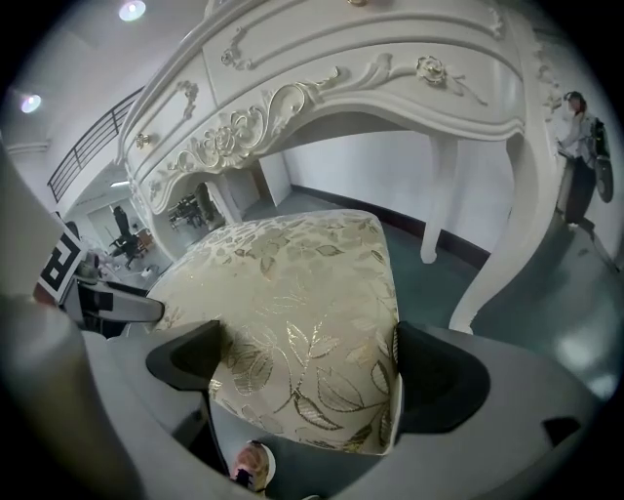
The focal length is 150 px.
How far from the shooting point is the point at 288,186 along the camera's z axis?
192.9 centimetres

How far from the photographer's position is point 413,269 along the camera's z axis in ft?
1.944

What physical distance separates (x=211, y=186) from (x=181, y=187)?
0.397 m

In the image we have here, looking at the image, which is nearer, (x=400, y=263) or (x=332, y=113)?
(x=332, y=113)

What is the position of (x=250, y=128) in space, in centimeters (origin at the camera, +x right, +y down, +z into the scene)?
(-7.7, -15.0, 14.5)

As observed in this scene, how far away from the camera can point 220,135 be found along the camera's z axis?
0.500 ft

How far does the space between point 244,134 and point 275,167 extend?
176.2 centimetres

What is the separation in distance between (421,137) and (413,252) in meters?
0.567

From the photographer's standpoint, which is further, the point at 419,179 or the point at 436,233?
the point at 419,179

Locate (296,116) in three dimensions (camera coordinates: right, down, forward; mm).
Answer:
(-16, -145, 129)

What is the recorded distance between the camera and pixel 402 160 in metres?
0.640

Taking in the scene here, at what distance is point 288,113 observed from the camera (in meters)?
0.125

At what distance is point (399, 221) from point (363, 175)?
400mm

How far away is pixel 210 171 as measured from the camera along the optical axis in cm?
19.7

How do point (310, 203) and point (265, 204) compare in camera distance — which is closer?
point (310, 203)

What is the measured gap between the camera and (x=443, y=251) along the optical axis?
0.598m

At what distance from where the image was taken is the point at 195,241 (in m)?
1.509
